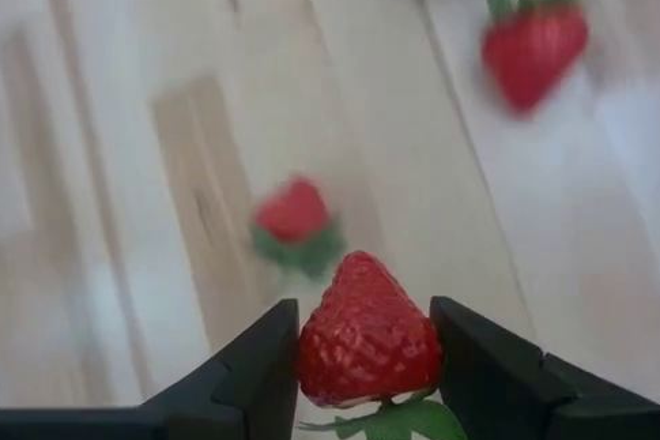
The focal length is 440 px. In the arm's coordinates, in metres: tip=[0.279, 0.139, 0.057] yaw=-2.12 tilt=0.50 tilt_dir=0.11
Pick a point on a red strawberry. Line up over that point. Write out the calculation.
Red strawberry: pixel (366, 345)
Spot straight below the gripper: (365, 313)
Gap right in the image ≈ 0.004 m
Gap up in the image ≈ -0.003 m
Image right, in the arm's axes = (cos(yaw), sin(yaw)) = (cos(-2.12), sin(-2.12)) = (-0.522, -0.853)
Image up, in the arm's axes = (-sin(yaw), cos(yaw)) = (0.853, -0.522)
Move = gap right * image right + gap up * image up = 0.004 * (-0.522, -0.853) + (-0.003) * (0.853, -0.522) = (-0.005, -0.002) m
New position = tip + move = (0.279, 0.139) + (-0.005, -0.002) = (0.274, 0.137) m
Length of the move = sqrt((-0.005)^2 + (-0.002)^2) = 0.005 m
Lined up before moving (within 0.02 m)? 0.005 < 0.02, so yes
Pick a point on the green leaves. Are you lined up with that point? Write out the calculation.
Green leaves: pixel (404, 425)
Spot straight below the gripper: (365, 313)
Gap right in the image ≈ 0.011 m
Gap up in the image ≈ -0.022 m
Image right, in the arm's axes = (cos(yaw), sin(yaw)) = (cos(-2.12), sin(-2.12)) = (-0.522, -0.853)
Image up, in the arm's axes = (-sin(yaw), cos(yaw)) = (0.853, -0.522)
Move = gap right * image right + gap up * image up = 0.011 * (-0.522, -0.853) + (-0.022) * (0.853, -0.522) = (-0.025, 0.002) m
New position = tip + move = (0.279, 0.139) + (-0.025, 0.002) = (0.254, 0.141) m
Length of the move = sqrt((-0.025)^2 + 0.002^2) = 0.025 m
Lined up (within 0.02 m)? 0.025 >= 0.02, so no
